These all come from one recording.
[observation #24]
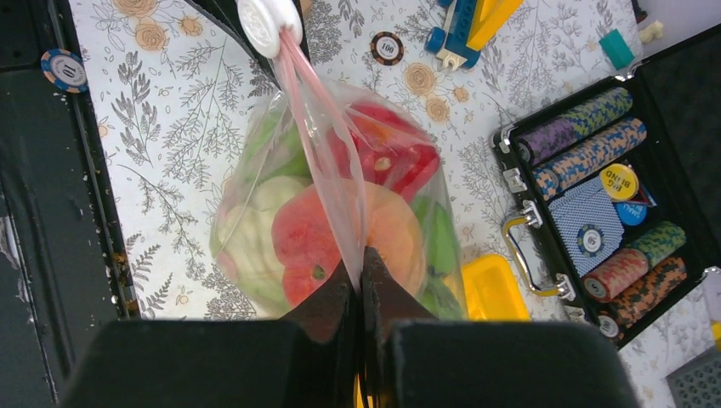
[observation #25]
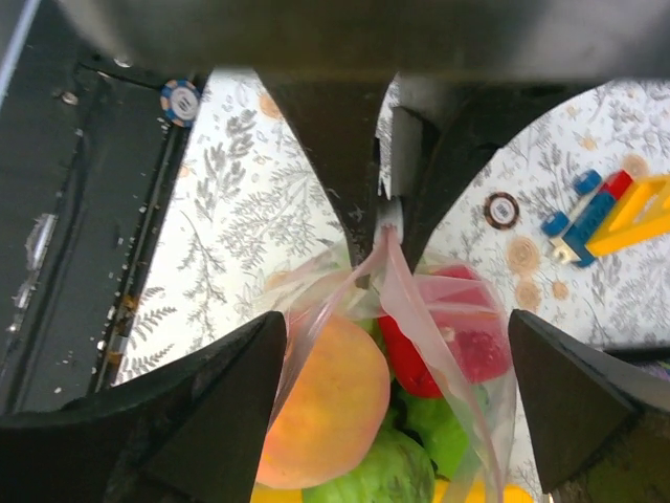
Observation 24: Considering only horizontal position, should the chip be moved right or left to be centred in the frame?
right

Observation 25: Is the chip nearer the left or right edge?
left

